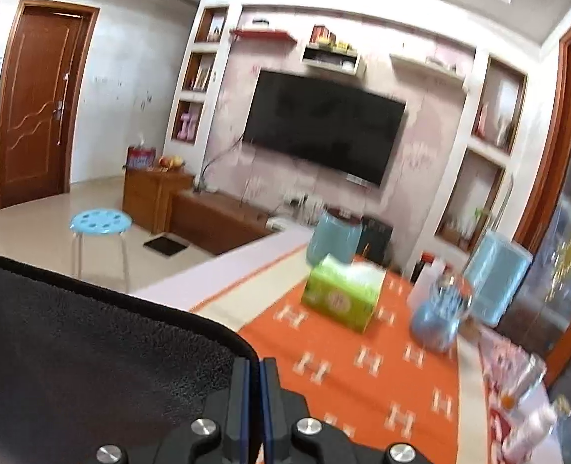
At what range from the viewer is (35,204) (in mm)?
2256

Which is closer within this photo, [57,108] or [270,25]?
[270,25]

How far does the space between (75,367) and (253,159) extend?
236.2 centimetres

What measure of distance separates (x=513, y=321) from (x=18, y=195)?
404.4cm

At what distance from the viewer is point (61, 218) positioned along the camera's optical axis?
212.4 centimetres

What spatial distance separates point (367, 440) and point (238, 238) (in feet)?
6.191

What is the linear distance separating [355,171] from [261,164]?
2.456 feet

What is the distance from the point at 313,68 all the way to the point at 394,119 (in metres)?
0.703

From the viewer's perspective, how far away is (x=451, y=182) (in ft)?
5.694

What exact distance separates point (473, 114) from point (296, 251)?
1.661m

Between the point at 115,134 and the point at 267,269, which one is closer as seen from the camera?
the point at 267,269

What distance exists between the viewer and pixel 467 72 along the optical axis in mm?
1584

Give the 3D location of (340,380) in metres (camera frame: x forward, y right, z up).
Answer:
(0.384, 0.081, -0.203)

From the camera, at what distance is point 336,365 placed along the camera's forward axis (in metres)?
0.412

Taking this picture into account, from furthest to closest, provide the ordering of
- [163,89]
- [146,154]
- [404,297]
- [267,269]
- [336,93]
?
[163,89] > [146,154] > [336,93] > [404,297] > [267,269]

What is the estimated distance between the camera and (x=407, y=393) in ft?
1.290

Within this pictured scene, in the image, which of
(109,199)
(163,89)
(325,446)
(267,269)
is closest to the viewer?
(325,446)

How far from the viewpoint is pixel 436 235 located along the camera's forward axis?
6.091 feet

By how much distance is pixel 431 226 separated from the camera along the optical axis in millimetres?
1839

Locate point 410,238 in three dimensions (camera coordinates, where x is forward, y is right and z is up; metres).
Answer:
(1.987, 0.867, -0.020)

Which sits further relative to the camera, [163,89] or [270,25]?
[163,89]

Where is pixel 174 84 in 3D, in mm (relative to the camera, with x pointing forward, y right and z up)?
(3501, -1366, 2008)

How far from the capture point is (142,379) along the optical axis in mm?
122
